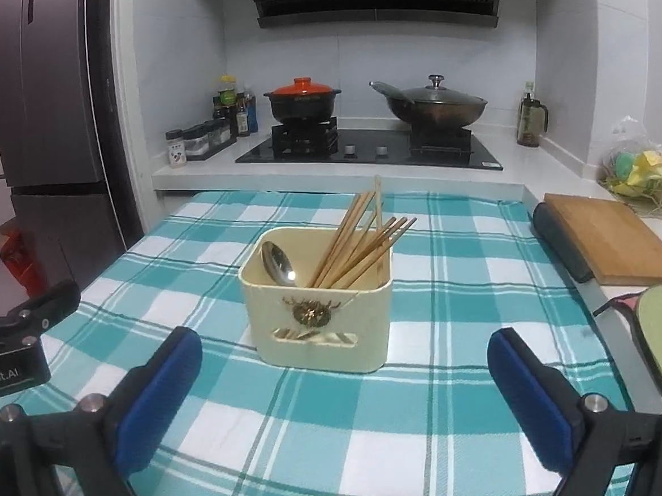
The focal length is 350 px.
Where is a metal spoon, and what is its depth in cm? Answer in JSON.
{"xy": [278, 262], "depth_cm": 42.4}
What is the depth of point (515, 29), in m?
1.051
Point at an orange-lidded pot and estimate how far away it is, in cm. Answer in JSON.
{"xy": [301, 97], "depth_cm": 98.9}
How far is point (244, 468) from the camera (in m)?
0.266
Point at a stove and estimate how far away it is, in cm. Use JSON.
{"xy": [368, 151], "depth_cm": 99.8}
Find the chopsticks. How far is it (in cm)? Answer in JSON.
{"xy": [360, 242], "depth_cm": 43.6}
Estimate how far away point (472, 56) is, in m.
1.137
